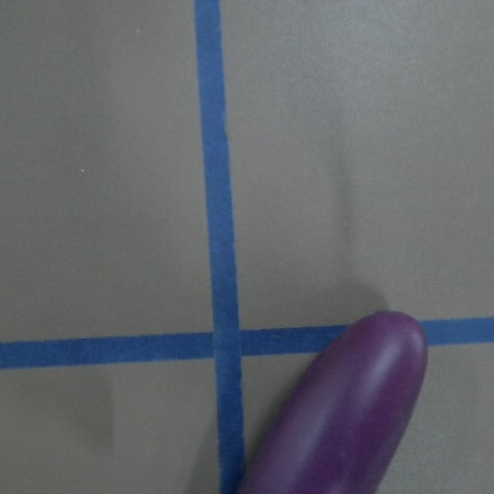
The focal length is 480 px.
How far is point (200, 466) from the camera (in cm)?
18.1
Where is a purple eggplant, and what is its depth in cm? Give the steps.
Position in the image: (346, 422)
Edge pixels: (290, 390), (401, 438)
Size in the image = √((401 - 290)² + (438 - 390)²) = 121 px
Real size ≈ 3.9 cm
Depth = focal length × real size / size in the image = 480 × 3.9 / 121 = 15.5 cm
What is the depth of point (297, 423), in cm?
15.4
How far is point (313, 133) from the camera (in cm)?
18.6
